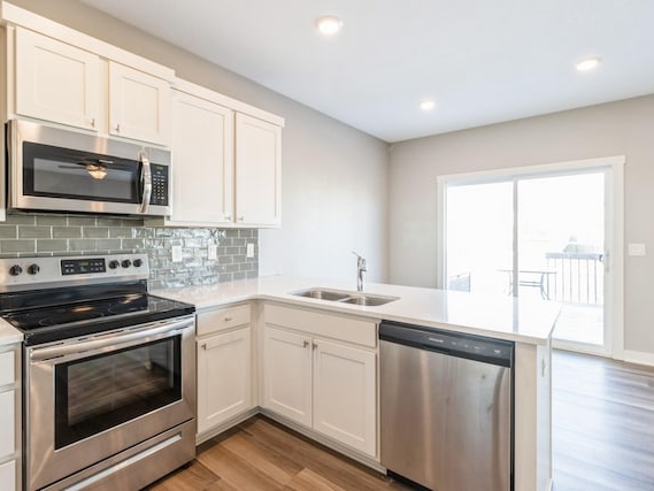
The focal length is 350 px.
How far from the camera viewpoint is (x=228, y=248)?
2961 mm

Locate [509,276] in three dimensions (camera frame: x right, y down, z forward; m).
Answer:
(2.35, 0.40, 4.61)

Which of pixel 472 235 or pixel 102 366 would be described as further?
pixel 472 235

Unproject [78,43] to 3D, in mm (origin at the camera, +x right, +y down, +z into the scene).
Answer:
(-1255, -1022, 1762)

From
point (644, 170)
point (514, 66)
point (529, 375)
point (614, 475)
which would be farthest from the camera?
point (644, 170)

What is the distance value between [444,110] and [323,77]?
1616mm

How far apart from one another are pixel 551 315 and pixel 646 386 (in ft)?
7.53

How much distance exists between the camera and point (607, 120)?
12.6 ft

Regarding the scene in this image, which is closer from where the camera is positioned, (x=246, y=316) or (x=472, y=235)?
(x=246, y=316)

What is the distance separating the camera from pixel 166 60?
8.40 ft

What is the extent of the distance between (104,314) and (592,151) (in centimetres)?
475

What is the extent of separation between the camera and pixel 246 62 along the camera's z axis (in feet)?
9.43

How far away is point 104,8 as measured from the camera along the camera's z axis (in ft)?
7.16

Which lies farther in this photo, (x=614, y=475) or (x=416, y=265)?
(x=416, y=265)

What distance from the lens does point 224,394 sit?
225 centimetres

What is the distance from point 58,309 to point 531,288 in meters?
4.76

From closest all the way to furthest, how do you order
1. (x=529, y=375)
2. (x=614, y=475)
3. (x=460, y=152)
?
1. (x=529, y=375)
2. (x=614, y=475)
3. (x=460, y=152)

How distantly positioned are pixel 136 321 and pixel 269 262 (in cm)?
171

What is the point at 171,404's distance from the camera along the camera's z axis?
190 cm

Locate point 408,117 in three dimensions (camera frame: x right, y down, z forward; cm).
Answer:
(97, -152, 425)

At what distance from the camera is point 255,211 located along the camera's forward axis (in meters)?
2.79

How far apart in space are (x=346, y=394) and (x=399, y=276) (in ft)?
11.3

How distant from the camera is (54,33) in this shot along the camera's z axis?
168 centimetres
